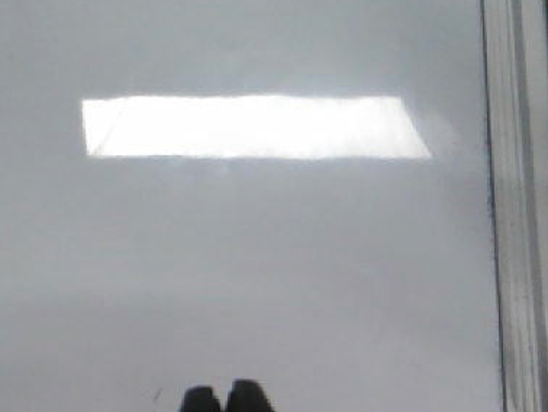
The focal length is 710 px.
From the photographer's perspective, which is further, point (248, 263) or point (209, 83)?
point (209, 83)

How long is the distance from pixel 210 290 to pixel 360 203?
0.180 ft

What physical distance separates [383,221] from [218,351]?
6.6cm

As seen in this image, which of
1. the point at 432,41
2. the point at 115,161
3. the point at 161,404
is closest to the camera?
the point at 161,404

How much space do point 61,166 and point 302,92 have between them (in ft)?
0.27

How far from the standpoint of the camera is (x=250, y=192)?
0.743 ft

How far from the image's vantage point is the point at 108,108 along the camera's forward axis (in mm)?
233

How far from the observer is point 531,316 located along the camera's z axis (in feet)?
0.70

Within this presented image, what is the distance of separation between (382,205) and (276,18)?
0.07 meters

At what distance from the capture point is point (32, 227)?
0.710 feet

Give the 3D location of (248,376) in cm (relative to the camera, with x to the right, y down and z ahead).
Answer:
(-0.7, 5.0, 20.5)

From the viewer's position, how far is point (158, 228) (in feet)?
0.72

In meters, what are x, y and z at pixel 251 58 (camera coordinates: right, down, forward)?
(-0.008, -0.049, 0.242)

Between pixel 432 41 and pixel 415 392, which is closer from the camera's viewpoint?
pixel 415 392

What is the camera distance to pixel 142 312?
20.9 centimetres

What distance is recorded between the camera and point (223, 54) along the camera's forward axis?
0.793 feet

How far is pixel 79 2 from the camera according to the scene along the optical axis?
0.802 feet

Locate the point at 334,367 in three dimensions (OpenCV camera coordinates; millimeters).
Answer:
(18, 47, 208)

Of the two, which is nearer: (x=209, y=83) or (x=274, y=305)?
(x=274, y=305)

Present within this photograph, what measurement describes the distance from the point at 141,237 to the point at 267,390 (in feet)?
0.20

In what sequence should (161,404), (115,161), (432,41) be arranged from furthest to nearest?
(432,41) → (115,161) → (161,404)

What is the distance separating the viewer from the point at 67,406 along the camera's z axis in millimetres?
196

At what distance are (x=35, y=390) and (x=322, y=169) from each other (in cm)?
11.1
